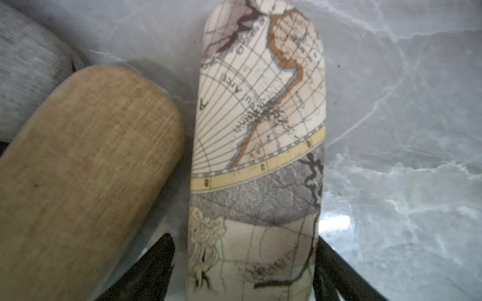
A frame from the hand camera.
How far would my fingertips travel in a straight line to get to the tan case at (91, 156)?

3.2 in

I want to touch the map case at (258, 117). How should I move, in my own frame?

0.3 in to the right, 2.7 in up, 0.2 in forward

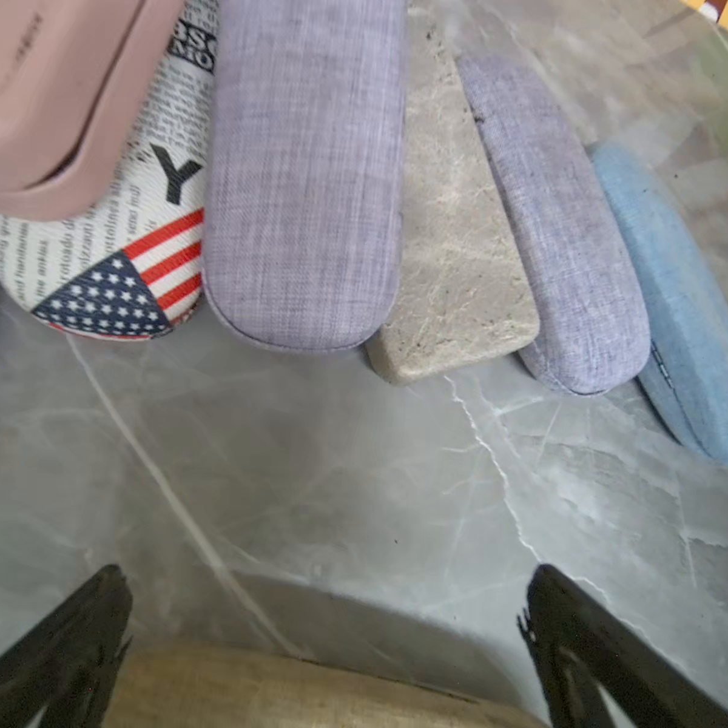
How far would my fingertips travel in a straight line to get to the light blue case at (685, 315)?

7.8 in

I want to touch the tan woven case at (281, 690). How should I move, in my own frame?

0.5 in to the left, 1.5 in down, 0.0 in back

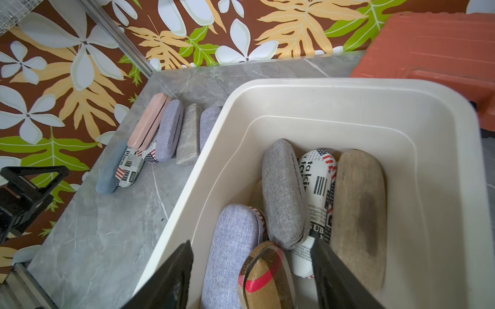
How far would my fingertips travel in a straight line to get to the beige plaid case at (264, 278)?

3.6 in

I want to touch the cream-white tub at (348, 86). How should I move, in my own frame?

4.1 in to the right, 2.6 in up, 5.0 in forward

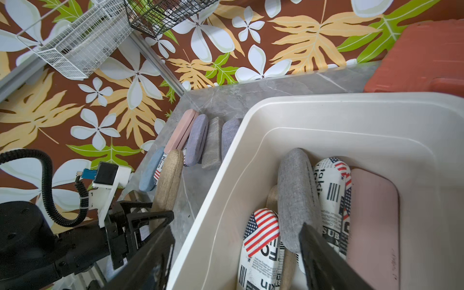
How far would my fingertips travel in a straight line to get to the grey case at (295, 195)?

6.3 in

